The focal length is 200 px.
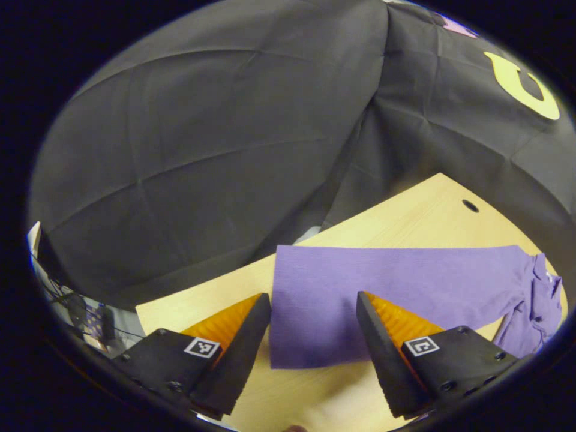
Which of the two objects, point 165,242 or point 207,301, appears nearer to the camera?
point 207,301

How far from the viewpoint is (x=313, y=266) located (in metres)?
0.19

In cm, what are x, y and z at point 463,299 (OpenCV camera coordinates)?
(20.4, 11.4, 13.4)

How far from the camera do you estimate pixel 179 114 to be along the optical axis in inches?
14.51

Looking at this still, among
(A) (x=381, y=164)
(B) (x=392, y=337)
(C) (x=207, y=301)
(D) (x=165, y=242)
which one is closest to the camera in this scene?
(B) (x=392, y=337)

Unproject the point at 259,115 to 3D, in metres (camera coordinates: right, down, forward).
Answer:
(-0.095, -0.343, 0.504)

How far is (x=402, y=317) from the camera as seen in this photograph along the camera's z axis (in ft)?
0.29

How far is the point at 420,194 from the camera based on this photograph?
351mm

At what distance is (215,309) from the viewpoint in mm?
144

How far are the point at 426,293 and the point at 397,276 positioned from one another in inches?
1.72

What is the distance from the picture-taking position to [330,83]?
1.811 ft

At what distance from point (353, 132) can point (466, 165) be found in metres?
0.53

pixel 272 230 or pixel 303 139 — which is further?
pixel 272 230

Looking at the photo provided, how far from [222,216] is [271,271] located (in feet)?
1.62

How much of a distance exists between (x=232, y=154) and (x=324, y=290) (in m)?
0.51

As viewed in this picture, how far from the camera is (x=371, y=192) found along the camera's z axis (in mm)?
918

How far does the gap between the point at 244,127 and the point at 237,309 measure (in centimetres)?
54.3

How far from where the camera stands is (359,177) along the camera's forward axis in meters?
0.94

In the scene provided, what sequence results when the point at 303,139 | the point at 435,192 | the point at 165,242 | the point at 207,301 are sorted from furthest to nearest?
the point at 303,139, the point at 165,242, the point at 435,192, the point at 207,301

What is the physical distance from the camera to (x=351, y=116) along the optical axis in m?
0.71

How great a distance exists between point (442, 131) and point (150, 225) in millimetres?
1071

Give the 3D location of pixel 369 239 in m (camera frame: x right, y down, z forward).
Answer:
(0.107, 0.035, 0.234)

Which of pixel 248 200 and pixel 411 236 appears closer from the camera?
pixel 411 236
